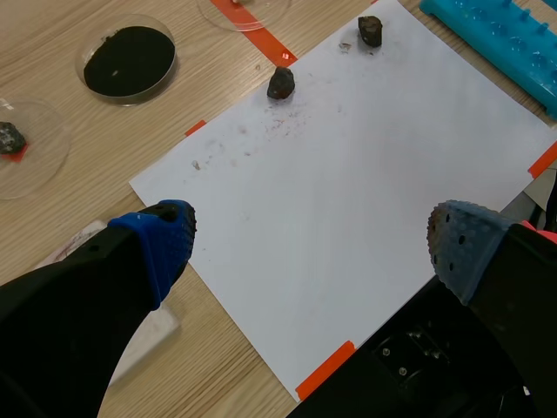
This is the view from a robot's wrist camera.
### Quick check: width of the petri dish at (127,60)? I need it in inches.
3.7

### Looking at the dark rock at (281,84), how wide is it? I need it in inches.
0.8

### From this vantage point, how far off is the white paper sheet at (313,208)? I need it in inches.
10.5

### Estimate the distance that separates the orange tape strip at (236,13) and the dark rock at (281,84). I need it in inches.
4.1

